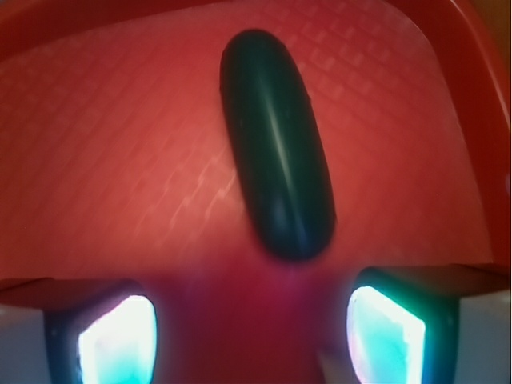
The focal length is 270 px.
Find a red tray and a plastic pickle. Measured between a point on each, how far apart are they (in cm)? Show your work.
Red tray: pixel (97, 159), depth ≈ 9.6 cm
Plastic pickle: pixel (277, 143), depth ≈ 8.0 cm
Difference across the image ≈ 6.5 cm
Depth difference = 9.6 − 8.0 = 1.6 cm
Distance = √(difference across the image² + depth difference²) = √(6.5² + 1.6²) = 6.7 cm
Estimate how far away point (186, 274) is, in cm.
9.3
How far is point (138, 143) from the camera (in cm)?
9.7
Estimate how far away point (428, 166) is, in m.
0.10
